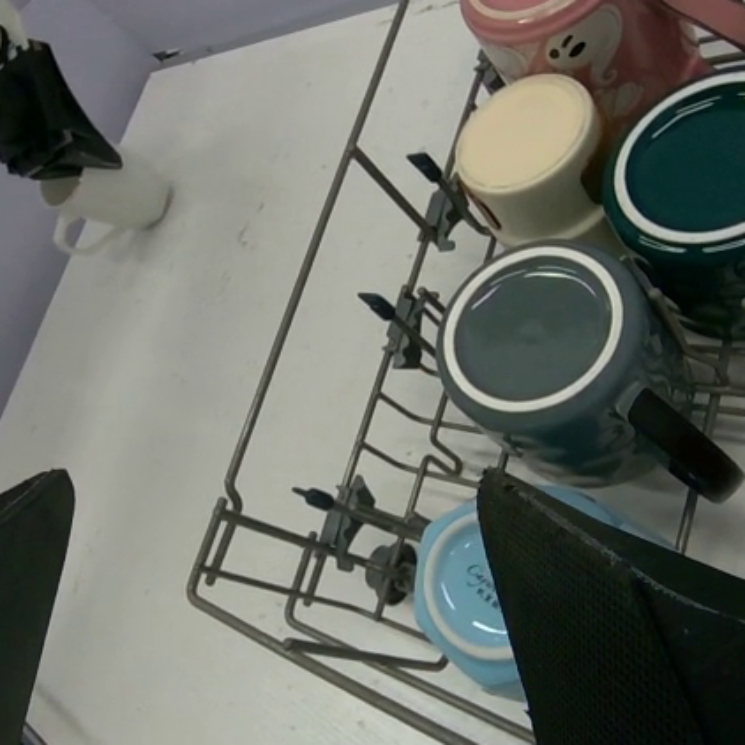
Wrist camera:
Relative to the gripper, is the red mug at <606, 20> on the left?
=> No
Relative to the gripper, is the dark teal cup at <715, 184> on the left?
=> No
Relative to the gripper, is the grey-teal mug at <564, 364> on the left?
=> No
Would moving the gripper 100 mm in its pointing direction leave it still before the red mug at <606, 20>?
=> Yes
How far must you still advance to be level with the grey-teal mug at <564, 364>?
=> Around 90 mm
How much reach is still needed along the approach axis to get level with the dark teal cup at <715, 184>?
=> Around 137 mm
